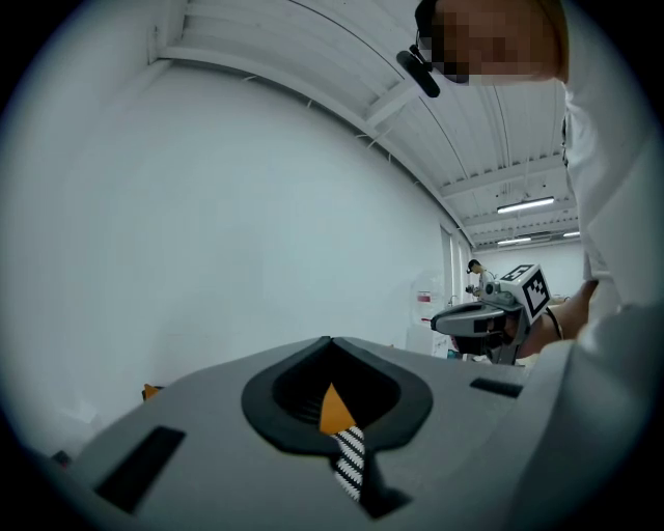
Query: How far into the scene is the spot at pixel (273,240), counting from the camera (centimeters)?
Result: 83.2
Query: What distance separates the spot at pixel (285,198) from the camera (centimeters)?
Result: 89.2
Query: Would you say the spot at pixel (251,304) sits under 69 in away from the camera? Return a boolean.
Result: true
